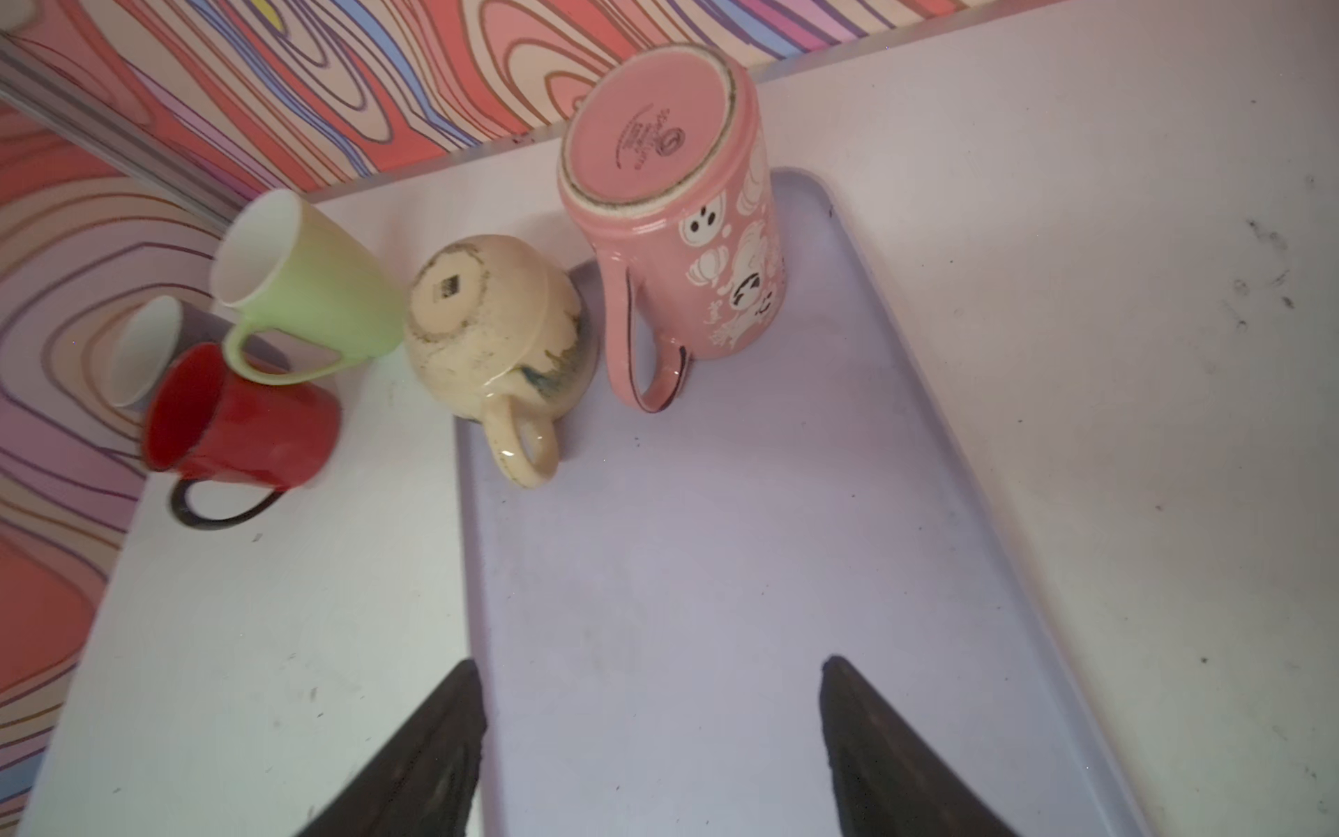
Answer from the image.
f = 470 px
On the screen, to get to the pink ghost-print mug, which vertical direction does the lilac tray seen at (760, 530) need to take? Up
Is the pink ghost-print mug narrow enough for the jaws at an opening of 14cm? Yes or no? Yes
